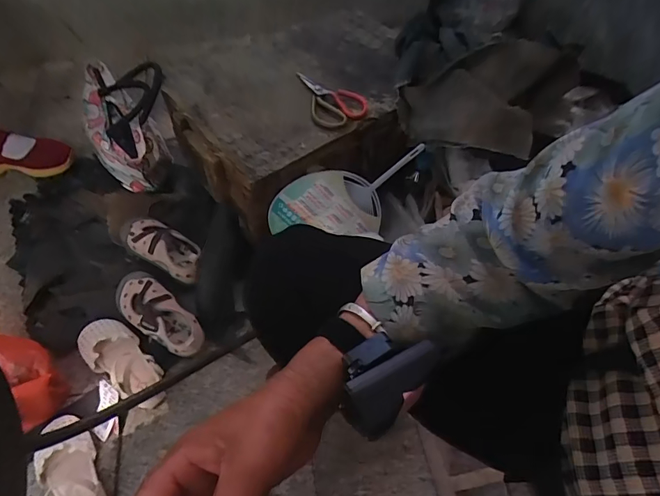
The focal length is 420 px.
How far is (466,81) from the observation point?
597 millimetres

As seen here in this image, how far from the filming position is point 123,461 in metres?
0.638

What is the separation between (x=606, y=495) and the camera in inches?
10.59

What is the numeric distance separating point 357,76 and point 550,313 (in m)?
0.546

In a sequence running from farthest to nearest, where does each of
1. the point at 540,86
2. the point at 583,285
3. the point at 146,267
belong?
the point at 146,267
the point at 540,86
the point at 583,285

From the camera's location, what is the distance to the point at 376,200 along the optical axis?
0.752 metres

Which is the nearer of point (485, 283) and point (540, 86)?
point (485, 283)

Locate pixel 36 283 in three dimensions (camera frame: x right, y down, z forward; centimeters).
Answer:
(-53.6, 6.6, 76.0)

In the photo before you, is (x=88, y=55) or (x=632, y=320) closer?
(x=632, y=320)

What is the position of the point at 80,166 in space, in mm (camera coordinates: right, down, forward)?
(-542, -178, 903)

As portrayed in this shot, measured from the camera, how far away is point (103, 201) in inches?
32.93

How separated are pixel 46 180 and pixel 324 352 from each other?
88.3 cm

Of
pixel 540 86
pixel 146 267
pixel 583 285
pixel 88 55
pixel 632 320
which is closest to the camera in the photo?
pixel 632 320

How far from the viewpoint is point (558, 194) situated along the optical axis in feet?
0.883

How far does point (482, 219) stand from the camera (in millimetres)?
308

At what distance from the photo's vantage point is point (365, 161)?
2.311 feet

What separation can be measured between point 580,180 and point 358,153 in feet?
1.516

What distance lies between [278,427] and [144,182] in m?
0.744

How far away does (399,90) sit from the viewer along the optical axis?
0.669 meters

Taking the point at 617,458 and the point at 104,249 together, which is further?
the point at 104,249

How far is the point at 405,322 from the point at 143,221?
621mm

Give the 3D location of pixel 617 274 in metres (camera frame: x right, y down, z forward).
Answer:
(0.207, 0.019, 0.300)

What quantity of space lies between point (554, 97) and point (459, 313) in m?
0.553
